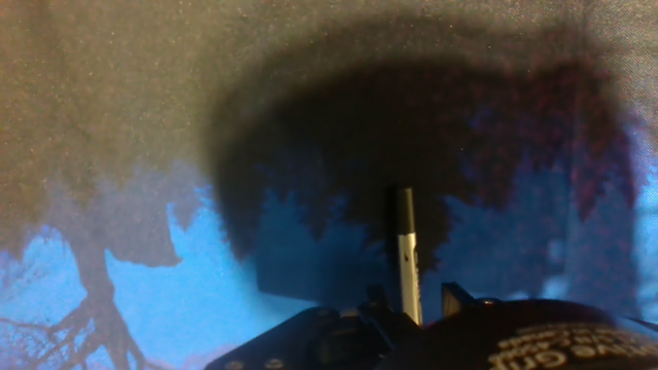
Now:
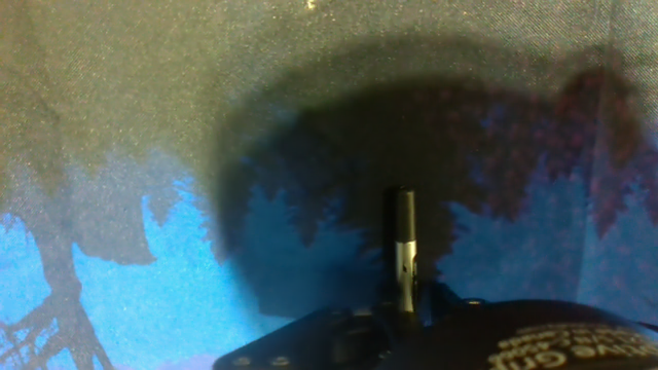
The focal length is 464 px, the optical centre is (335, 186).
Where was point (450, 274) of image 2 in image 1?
[448, 261]
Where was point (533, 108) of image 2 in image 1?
[515, 108]
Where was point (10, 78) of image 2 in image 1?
[43, 104]
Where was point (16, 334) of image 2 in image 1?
[57, 335]
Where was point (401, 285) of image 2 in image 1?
[403, 274]
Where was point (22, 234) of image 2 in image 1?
[59, 244]
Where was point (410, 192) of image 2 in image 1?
[408, 189]
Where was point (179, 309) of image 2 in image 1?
[204, 305]
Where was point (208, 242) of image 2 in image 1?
[228, 242]
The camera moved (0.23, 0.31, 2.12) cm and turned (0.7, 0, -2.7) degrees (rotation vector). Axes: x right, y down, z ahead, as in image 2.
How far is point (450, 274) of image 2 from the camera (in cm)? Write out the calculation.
In image 1: (448, 261)
Lens distortion: small
Corrected for the turn = (448, 261) rotated by (-0.7, 0, 2.7) degrees = (444, 272)
Parallax in x = 444 - 450 = -6 px, too small to triangulate
Depth ~ 21.3 cm
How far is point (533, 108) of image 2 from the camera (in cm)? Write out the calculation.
In image 1: (515, 108)
Lens distortion: small
Corrected for the turn = (515, 108) rotated by (-0.7, 0, 2.7) degrees = (518, 122)
Parallax in x = 518 - 533 = -15 px
Pixels from centre = 518 - 335 = 183 px
Depth = (focal length * move right - pixels from centre * move ahead) / parallax = (464 * 0.23 - 183 * 2.12) / (-15) = (106.72 - 387.96) / (-15) = -281.24 / (-15) = 18.7 cm
